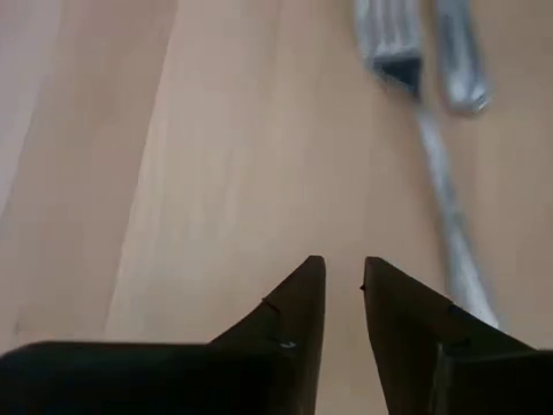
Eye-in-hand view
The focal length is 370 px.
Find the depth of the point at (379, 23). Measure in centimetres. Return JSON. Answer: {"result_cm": 17.0}
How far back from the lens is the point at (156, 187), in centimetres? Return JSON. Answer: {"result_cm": 15.3}
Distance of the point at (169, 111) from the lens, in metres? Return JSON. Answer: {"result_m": 0.160}
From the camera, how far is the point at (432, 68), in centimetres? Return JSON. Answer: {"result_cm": 16.6}
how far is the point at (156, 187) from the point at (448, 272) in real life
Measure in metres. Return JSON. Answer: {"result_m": 0.123}
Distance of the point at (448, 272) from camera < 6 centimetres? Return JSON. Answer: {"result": false}
